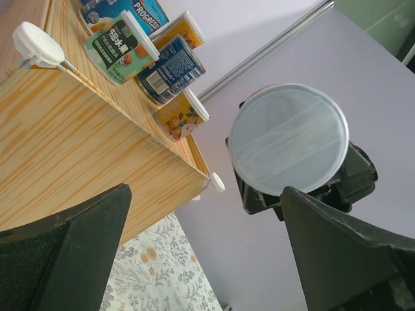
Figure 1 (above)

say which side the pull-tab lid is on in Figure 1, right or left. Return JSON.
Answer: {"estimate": "right"}
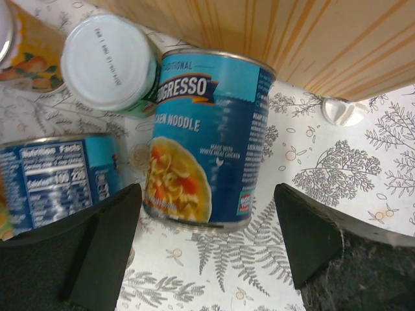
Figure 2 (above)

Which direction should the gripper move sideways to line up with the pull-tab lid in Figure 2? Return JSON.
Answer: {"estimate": "right"}
